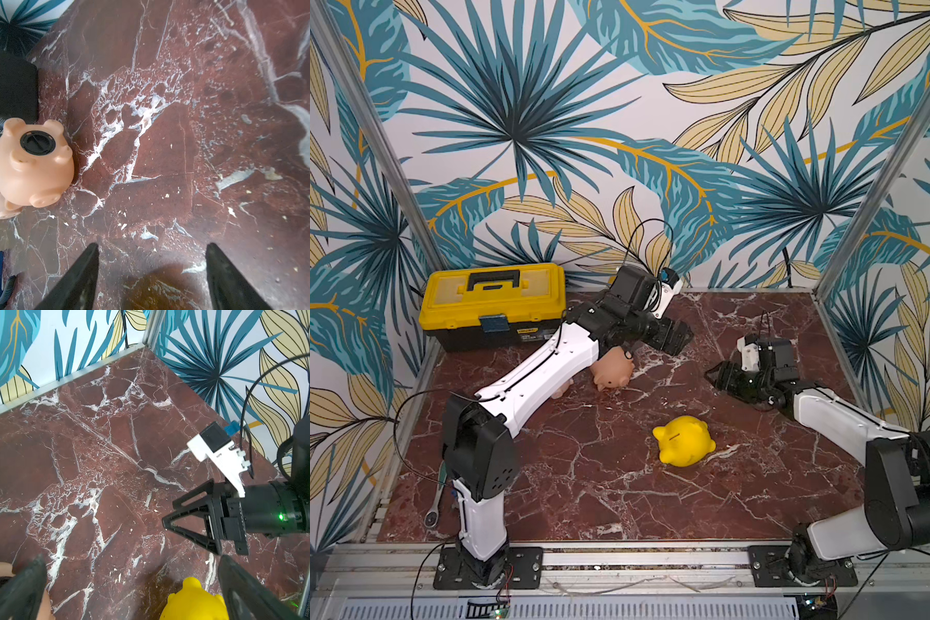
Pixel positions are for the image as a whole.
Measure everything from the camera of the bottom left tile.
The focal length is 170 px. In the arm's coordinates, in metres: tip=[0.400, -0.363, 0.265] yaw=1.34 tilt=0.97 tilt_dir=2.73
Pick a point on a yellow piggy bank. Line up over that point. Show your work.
Yellow piggy bank: pixel (195, 602)
Going straight down, the gripper lands at: (96, 560)
Offset right in the picture ≈ 0.133 m
Offset up in the picture ≈ -0.048 m
Picture right, in the arm's axes = (cos(yaw), sin(yaw)) = (cos(1.34), sin(1.34)) = (0.229, 0.973)
Picture up, in the arm's axes = (-sin(yaw), cos(yaw)) = (-0.973, 0.229)
Move = offset right * picture right + offset up * picture up = 0.133 * (0.229, 0.973) + (-0.048) * (-0.973, 0.229) = (0.077, 0.118) m
New position = tip + move = (0.400, -0.363) + (0.077, 0.118) = (0.477, -0.245) m
Length of the move = sqrt(0.077^2 + 0.118^2) = 0.141 m
Lined up already (within 0.02 m)? 0.141 >= 0.02, so no
